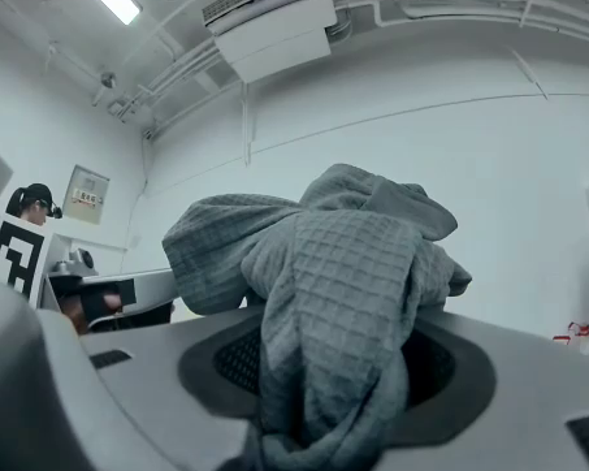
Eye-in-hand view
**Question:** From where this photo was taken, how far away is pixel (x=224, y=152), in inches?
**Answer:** 68.5 inches.

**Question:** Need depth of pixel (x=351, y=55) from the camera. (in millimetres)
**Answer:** 1362 millimetres.

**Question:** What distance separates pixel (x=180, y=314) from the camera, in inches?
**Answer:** 66.4 inches.

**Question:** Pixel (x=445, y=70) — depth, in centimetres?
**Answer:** 95.9 centimetres.

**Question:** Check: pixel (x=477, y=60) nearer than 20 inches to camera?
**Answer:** No.

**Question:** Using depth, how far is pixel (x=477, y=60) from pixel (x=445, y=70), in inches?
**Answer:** 16.3 inches.

